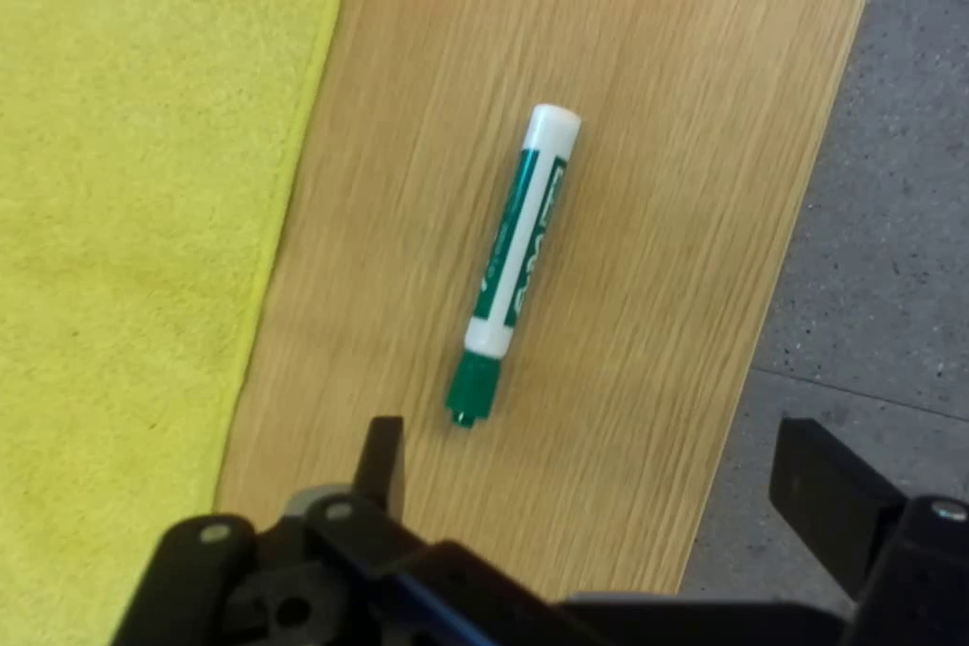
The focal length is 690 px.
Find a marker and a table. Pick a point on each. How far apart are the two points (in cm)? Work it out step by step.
Marker: at (515, 250), depth: about 25.7 cm
Table: at (638, 285), depth: about 27.6 cm
Offset in the image plane: about 5.2 cm
Depth offset = 27.6 - 25.7 = 1.9 cm
Distance = sqrt(offset in the image plane^2 + depth offset^2) = sqrt(5.2^2 + 1.9^2) = 5.5 cm
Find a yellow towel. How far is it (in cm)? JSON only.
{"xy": [61, 285], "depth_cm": 25.2}
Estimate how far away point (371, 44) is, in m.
0.26
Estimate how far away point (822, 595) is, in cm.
118.9
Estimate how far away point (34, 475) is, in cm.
25.9
